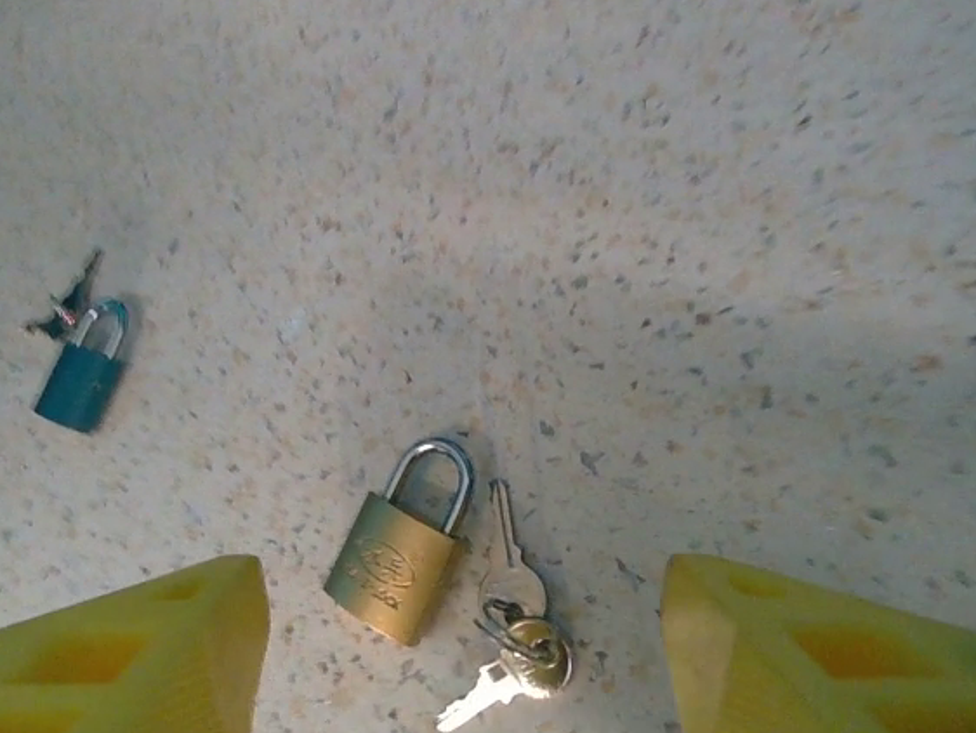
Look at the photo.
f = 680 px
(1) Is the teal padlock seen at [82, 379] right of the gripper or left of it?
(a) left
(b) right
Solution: (a)
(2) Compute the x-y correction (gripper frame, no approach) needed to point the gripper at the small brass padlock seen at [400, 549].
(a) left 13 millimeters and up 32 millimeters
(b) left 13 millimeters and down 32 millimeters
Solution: (b)
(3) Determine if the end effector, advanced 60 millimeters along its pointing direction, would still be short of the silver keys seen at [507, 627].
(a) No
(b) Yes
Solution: (a)
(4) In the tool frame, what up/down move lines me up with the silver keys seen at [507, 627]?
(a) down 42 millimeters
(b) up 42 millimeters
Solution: (a)
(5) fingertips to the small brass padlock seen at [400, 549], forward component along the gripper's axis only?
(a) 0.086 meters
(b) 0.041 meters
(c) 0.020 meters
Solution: (b)
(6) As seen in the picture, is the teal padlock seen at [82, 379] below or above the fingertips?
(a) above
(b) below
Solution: (a)
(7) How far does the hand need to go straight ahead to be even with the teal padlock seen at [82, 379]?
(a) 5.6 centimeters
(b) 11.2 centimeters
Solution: (b)
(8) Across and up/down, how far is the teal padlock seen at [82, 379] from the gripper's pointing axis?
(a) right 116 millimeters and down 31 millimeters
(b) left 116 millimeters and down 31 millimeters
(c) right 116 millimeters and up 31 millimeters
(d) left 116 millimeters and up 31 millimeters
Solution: (b)
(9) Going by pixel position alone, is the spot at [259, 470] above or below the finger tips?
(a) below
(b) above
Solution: (b)
